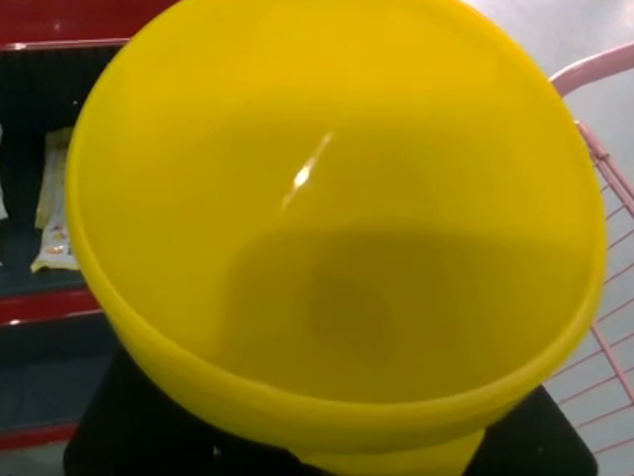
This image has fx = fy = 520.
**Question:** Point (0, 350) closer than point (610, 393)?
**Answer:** Yes

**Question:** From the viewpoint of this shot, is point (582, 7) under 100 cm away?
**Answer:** No

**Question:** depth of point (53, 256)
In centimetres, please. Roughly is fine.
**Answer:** About 63 cm from the camera.

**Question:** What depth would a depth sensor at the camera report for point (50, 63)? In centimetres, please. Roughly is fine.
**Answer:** It's roughly 68 cm from the lens.

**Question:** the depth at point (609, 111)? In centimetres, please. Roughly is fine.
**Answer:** Depth: 184 cm.

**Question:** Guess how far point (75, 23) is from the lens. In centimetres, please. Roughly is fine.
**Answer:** 34 cm from the camera.

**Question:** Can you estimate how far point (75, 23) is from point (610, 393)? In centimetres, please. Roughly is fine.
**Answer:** About 136 cm, straight-line.

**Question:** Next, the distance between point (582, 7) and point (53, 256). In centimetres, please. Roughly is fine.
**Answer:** Roughly 229 cm.

